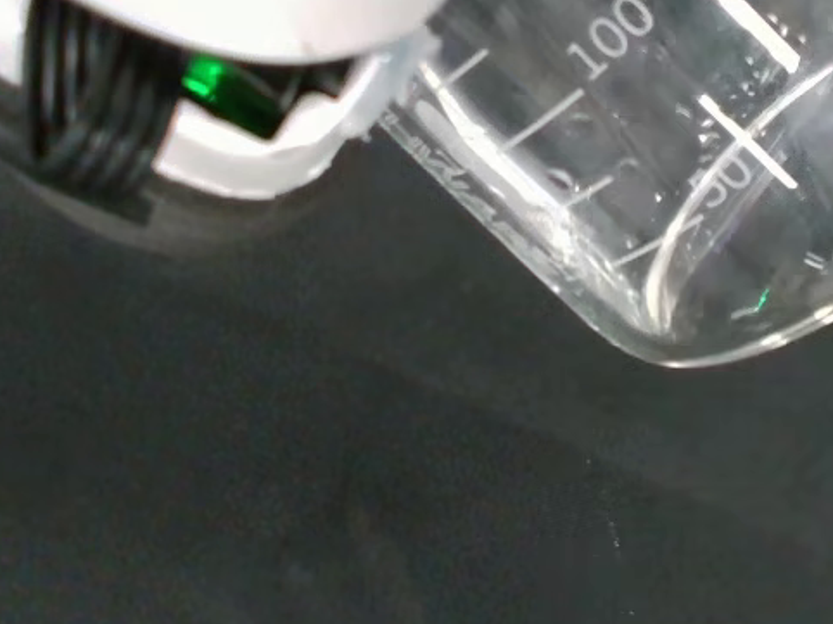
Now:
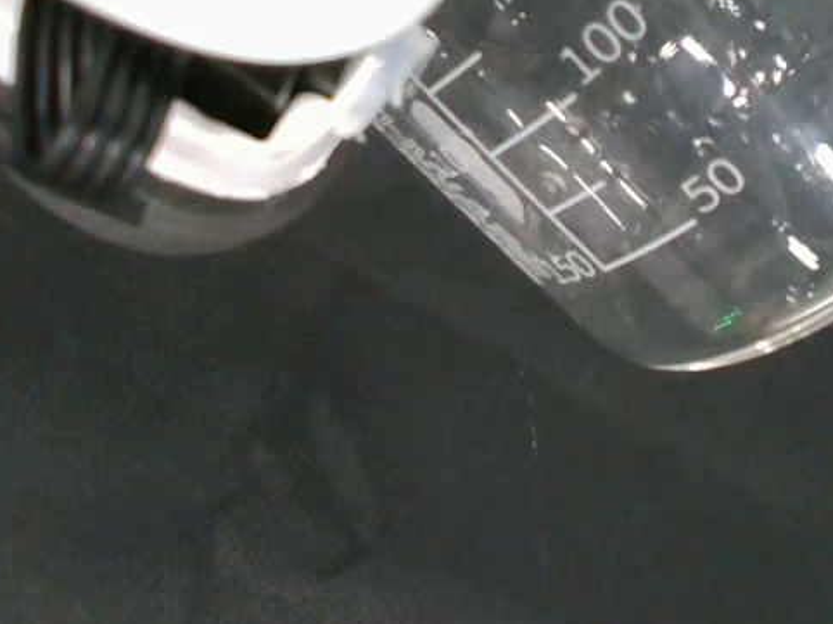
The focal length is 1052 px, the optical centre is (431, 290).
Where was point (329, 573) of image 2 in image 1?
out of view
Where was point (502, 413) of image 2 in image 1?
[571, 511]
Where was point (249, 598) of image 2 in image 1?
out of view
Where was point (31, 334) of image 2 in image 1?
[46, 462]
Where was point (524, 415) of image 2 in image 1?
[599, 511]
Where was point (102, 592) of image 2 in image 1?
out of view
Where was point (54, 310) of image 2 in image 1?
[68, 435]
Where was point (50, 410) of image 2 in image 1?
[68, 541]
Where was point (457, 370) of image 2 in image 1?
[512, 466]
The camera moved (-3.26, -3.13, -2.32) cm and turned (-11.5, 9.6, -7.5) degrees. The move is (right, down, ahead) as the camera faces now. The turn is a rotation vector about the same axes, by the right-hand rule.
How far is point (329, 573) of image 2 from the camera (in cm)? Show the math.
Match in image 1: out of view, so can't triangulate
Depth by eye ≈ 26.4 cm
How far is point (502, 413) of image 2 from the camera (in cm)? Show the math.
Match in image 1: (571, 511)
Lens distortion: small
Without the rotation = (571, 511) rotated by (11.5, -9.6, 7.5) degrees = (377, 301)
Parallax in x = 377 − 502 = -125 px
Pixels from centre = 377 − 431 = -54 px
Depth = (focal length × move right − pixels from centre × move ahead) ÷ parallax = (1052 × (-3.26) − (-54) × (-2.32)) ÷ (-125) = (-3429.52 − 125.28) ÷ (-125) = -3554.8 ÷ (-125) = 28.4 cm
